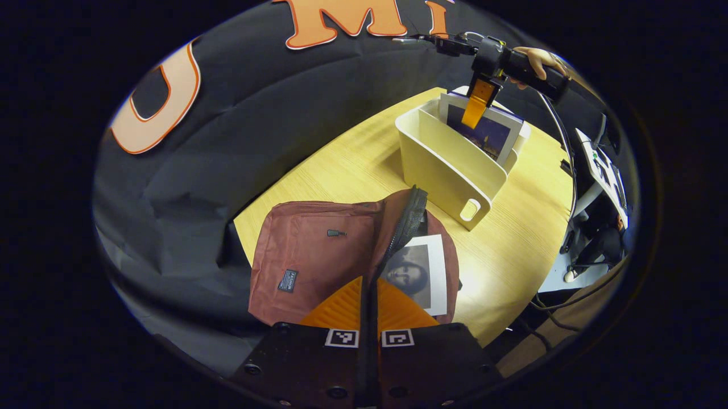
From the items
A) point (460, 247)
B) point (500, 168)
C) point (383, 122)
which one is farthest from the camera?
point (383, 122)

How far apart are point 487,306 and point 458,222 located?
240 mm

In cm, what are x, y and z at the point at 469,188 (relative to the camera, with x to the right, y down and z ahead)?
(18.1, -3.9, 27.0)

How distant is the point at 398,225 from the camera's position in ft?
0.513

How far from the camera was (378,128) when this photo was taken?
0.597 metres

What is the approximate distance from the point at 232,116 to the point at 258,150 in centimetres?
14.4

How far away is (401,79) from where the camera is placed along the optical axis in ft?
1.731

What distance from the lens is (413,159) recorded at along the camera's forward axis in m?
0.352

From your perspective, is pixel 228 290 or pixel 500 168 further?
pixel 228 290

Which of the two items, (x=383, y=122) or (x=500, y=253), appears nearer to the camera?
(x=500, y=253)

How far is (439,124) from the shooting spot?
318 millimetres

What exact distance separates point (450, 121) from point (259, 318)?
593mm

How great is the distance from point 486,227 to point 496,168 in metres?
0.167

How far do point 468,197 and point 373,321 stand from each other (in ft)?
0.965

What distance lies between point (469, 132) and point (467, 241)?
27.0cm

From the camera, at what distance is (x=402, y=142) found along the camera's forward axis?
0.337 meters

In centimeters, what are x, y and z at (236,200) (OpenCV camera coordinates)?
(-39.0, -2.8, 46.6)

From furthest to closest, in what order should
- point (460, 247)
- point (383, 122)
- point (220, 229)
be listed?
point (383, 122), point (220, 229), point (460, 247)

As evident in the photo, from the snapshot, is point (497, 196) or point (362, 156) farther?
point (362, 156)

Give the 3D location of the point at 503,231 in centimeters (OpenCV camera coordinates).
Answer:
(34.3, 6.4, 34.5)

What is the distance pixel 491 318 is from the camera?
9.97 inches

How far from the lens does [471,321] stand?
0.868 ft

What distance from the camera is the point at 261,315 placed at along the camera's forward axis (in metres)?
0.246
